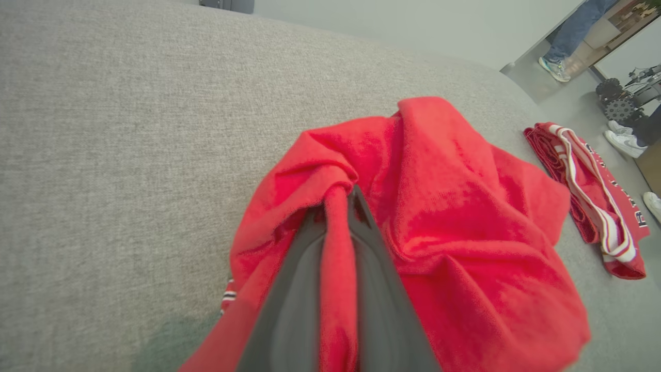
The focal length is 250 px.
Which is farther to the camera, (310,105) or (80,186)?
(310,105)

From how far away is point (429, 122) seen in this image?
0.369 feet

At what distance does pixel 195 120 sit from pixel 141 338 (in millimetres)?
108

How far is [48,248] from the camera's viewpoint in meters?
0.092

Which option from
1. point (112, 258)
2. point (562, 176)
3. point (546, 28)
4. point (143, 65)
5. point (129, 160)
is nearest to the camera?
point (112, 258)

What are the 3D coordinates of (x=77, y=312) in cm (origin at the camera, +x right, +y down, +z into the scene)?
(-9.3, 5.0, 8.7)

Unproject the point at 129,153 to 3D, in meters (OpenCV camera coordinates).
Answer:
(-0.098, -0.012, 0.121)

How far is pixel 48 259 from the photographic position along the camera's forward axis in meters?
0.091

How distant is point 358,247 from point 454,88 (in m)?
0.316

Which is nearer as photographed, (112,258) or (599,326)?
(112,258)

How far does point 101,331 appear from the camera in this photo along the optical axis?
8.8cm

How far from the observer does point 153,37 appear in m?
0.166

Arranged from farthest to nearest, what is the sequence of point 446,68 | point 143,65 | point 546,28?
point 546,28 → point 446,68 → point 143,65

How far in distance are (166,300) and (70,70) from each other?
0.445 ft

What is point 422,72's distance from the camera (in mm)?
308

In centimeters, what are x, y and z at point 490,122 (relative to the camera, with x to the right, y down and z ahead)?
(19.7, -6.9, 30.7)

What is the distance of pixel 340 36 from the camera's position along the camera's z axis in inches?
11.15

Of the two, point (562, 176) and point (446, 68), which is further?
point (446, 68)

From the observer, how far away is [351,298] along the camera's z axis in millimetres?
64

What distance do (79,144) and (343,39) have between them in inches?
10.04

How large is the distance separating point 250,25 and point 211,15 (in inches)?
1.24

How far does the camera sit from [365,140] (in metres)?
0.107

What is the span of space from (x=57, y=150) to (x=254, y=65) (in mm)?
127
